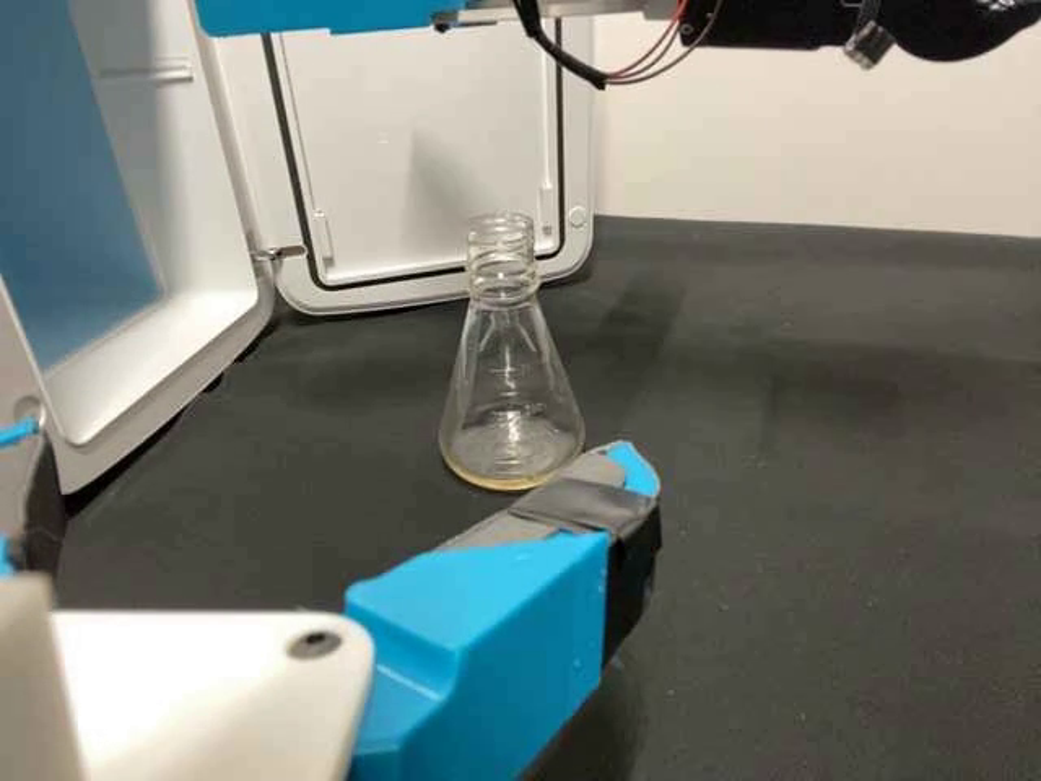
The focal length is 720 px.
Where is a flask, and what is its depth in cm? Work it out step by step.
Pixel: (511, 422)
Opposite edges: (511, 213), (511, 490)
Size in pixels = 490 - 213 = 277 px
Physical size ~ 13.6 cm
Depth = focal length * physical size / size in pixels = 720 * 13.6 / 277 = 35.4 cm
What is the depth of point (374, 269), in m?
0.574
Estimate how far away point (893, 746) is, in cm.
24.7
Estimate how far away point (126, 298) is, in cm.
52.5
